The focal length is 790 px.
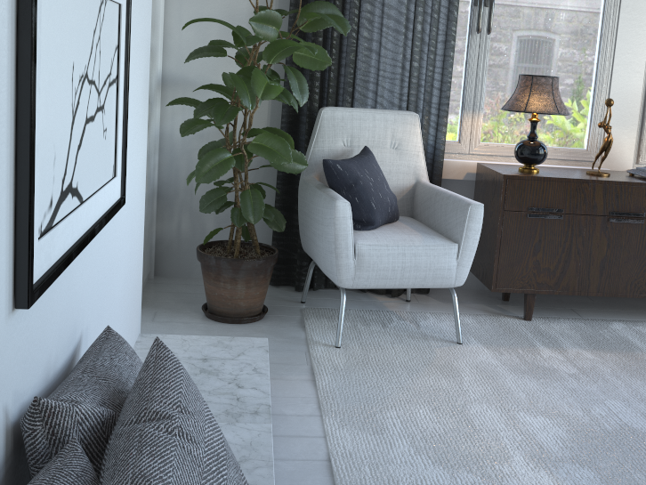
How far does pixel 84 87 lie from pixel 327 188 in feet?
5.53

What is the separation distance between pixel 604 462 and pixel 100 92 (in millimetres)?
1581

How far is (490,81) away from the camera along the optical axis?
3.53m

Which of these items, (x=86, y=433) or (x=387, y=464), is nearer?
(x=86, y=433)

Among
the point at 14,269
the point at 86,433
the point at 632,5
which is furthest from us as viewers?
the point at 632,5

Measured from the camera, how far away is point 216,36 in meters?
3.36

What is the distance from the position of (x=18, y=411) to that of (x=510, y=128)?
9.46 feet

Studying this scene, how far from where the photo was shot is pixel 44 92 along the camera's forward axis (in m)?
1.06

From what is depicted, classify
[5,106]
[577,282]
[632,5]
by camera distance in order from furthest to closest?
[632,5] → [577,282] → [5,106]

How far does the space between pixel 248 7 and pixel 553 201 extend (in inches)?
59.9

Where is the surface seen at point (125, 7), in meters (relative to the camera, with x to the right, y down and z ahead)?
(-0.42, -0.50, 1.66)

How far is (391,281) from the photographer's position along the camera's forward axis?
2832mm

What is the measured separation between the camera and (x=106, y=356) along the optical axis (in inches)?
54.9

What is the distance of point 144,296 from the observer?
10.7 feet

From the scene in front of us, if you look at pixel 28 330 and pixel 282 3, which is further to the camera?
pixel 282 3

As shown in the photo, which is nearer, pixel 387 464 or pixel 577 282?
pixel 387 464

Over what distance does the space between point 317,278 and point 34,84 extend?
8.32 feet

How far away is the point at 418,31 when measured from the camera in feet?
10.7

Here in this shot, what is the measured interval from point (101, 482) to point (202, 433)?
0.59ft

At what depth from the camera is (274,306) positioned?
3.26m

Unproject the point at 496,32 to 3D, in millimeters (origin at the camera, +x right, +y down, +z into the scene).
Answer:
(778, -943, 3483)

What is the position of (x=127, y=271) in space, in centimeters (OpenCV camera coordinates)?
(-51, 8, 208)

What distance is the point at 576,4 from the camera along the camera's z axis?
3.48 m
